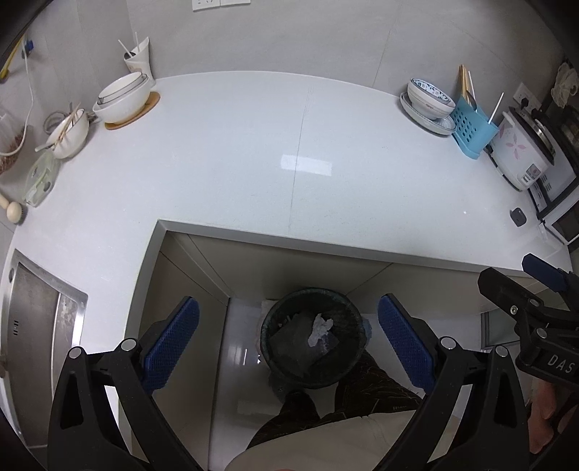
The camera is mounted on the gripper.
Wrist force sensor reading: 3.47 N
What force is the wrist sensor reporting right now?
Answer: 3.47 N
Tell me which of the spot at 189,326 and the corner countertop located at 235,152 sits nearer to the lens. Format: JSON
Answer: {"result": "spot at 189,326"}
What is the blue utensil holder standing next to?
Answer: A stack of bowls and plates
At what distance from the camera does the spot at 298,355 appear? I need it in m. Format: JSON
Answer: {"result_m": 0.641}
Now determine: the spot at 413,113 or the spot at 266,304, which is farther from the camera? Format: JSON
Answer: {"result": "spot at 266,304"}
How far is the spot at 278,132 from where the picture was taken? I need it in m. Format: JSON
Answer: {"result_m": 0.403}
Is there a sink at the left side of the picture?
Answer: Yes, a metal sink is partly visible on the left.
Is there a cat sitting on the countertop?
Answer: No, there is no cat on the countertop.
